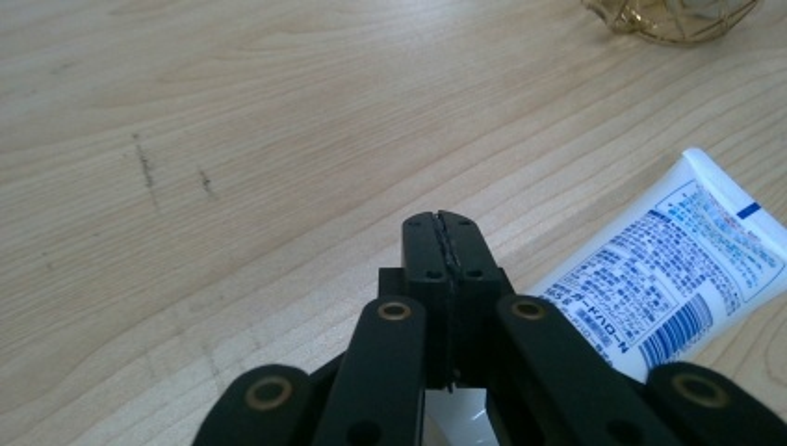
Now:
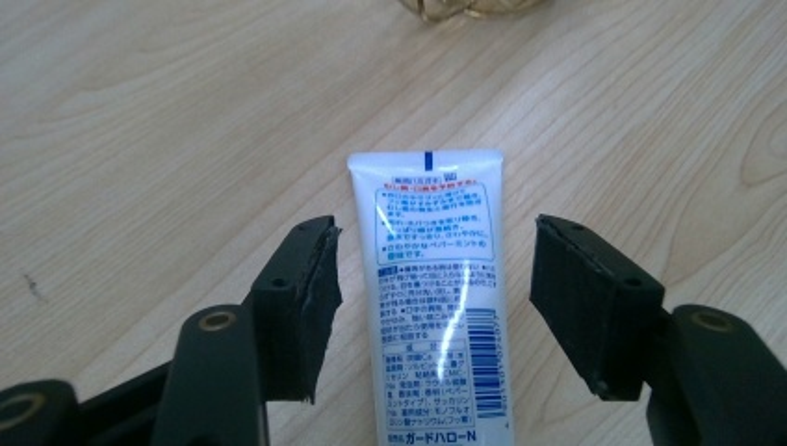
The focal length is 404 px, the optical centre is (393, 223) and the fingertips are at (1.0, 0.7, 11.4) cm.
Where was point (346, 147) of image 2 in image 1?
[521, 123]
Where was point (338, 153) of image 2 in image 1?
[513, 127]
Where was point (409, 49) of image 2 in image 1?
[584, 55]
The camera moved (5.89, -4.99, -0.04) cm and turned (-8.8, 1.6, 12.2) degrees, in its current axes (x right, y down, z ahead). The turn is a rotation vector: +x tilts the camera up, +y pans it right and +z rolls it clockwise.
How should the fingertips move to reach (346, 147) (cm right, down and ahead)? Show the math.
Same point in image 1: (521, 123)
Lens distortion: small
Without the rotation = (521, 123) rotated by (8.8, -1.6, -12.2) degrees = (484, 30)
Disparity in x = 484 − 346 = 138 px
Pixels from centre = 484 − 393 = 91 px
Depth = (focal length × move right − pixels from centre × move ahead) / disparity = (404 × 5.89 − 91 × (-0.04)) / 138 = (2379.56 − (-3.64)) / 138 = 2383.2 / 138 = 17.3 cm
Right of the camera = (x − centre x) × depth / focal length = (346 − 393) × 17.3 / 404 = -2.0 cm
Down from the camera = (y − centre y) × depth / focal length = (147 − 223) × 17.3 / 404 = -3.3 cm
From the fingertips = (right, down, depth) − fingertips = (-2.0, -3.3, 17.3) − (1.0, 0.7, 11.4) = (-3.0, -4.0, 5.9) cm
Is that point where the fingertips would close? no
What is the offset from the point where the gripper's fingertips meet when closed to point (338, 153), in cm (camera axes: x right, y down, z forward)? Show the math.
Same point in image 1: (513, 127)
Lens distortion: small
Without the rotation = (513, 127) rotated by (8.8, -1.6, -12.2) degrees = (476, 36)
Disparity in x = 476 − 338 = 138 px
Pixels from centre = 476 − 393 = 83 px
Depth = (focal length × move right − pixels from centre × move ahead) / disparity = (404 × 5.89 − 83 × (-0.04)) / 138 = (2379.56 − (-3.32)) / 138 = 2382.88 / 138 = 17.3 cm
Right of the camera = (x − centre x) × depth / focal length = (338 − 393) × 17.3 / 404 = -2.4 cm
Down from the camera = (y − centre y) × depth / focal length = (153 − 223) × 17.3 / 404 = -3.0 cm
From the fingertips = (right, down, depth) − fingertips = (-2.4, -3.0, 17.3) − (1.0, 0.7, 11.4) = (-3.4, -3.7, 5.9) cm
Is that point where the fingertips would close? no
